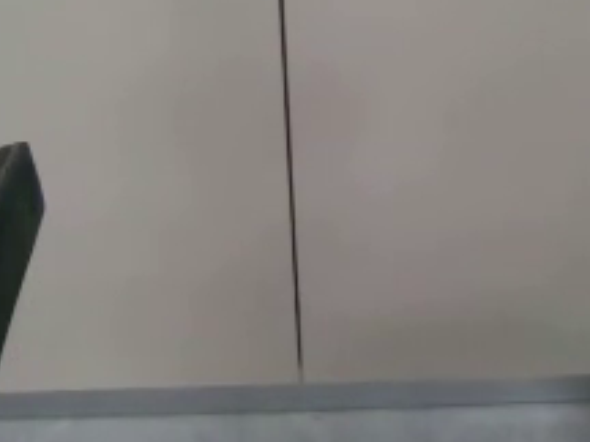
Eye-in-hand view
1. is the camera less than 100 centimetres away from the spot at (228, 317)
yes
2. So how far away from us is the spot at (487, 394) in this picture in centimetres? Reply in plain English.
The spot at (487, 394) is at a depth of 84.2 centimetres.
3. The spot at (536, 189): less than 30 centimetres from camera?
no
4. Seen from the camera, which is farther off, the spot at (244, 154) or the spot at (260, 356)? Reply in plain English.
Of the spot at (244, 154) and the spot at (260, 356), the one sitting further away is the spot at (260, 356).
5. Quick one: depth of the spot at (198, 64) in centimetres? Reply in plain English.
The z-distance from the camera to the spot at (198, 64) is 55.0 centimetres.
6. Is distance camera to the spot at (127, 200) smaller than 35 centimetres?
no
